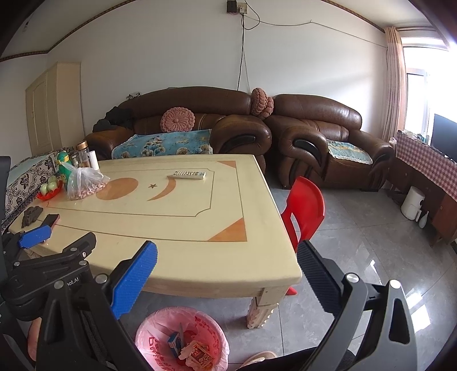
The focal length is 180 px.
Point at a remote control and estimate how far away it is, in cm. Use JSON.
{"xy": [178, 174], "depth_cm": 72.5}
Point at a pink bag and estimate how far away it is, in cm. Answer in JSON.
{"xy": [156, 329], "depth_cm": 39.8}
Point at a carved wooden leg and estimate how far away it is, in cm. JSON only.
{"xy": [262, 306], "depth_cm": 42.7}
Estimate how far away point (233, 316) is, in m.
0.632
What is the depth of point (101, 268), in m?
0.324
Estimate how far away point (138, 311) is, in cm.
60.6
